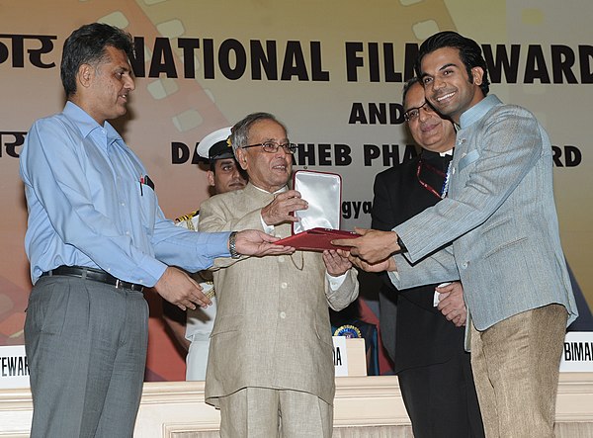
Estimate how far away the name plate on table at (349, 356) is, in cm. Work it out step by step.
Edge pixels: (344, 336), (344, 377)
Physical size ≈ 16.2 cm
Size in the image = 377 − 336 = 41 px
Focal length ≈ 910 px
Depth = focal length × physical size ÷ size in the image = 910 × 16.2 ÷ 41 = 359.6 cm
